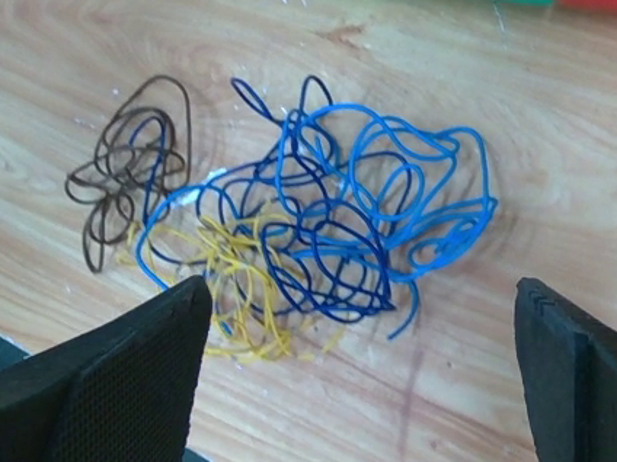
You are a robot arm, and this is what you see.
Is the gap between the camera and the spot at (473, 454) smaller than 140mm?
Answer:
No
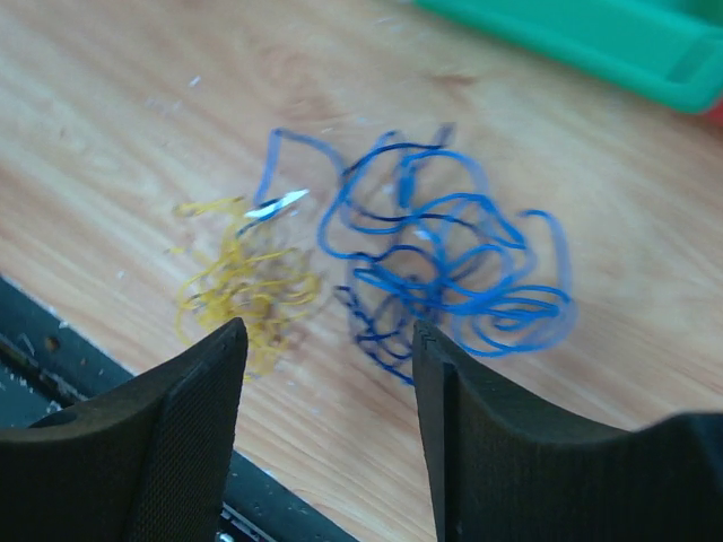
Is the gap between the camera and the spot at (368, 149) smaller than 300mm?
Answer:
Yes
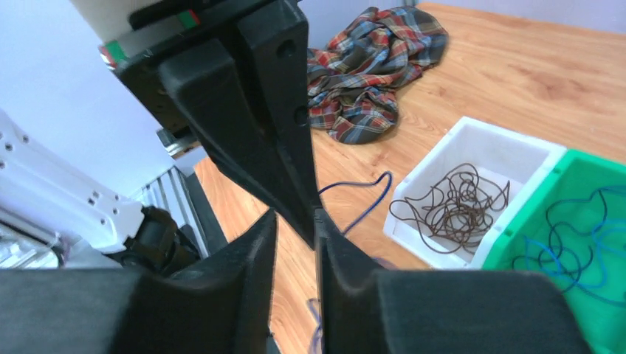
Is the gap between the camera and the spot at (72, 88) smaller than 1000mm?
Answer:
Yes
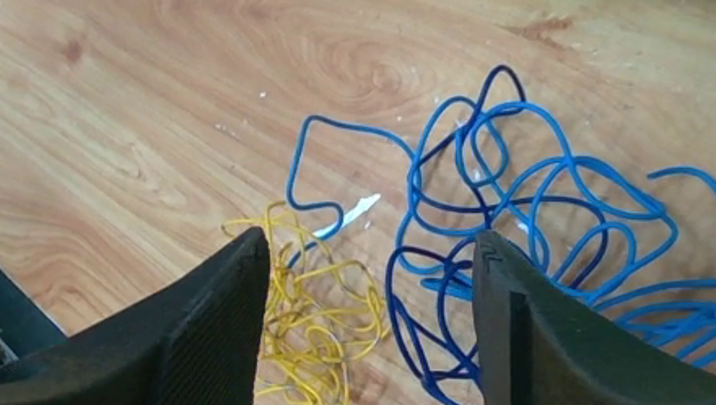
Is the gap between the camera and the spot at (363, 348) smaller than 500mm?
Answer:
Yes
